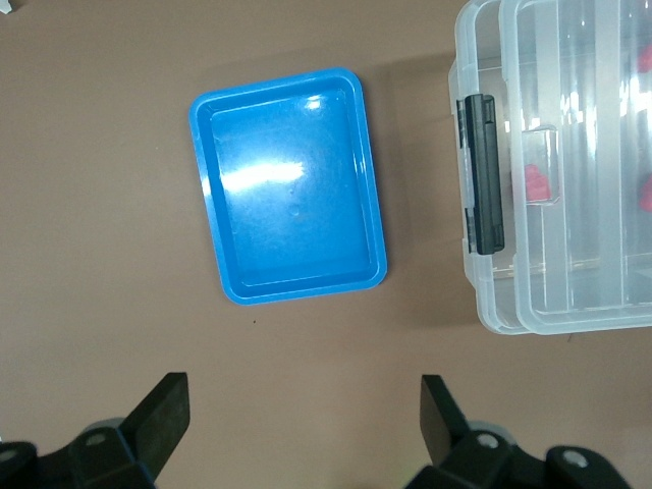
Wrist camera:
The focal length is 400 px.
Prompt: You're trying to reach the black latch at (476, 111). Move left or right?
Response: right

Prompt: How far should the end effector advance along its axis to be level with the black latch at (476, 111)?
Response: 11.2 inches

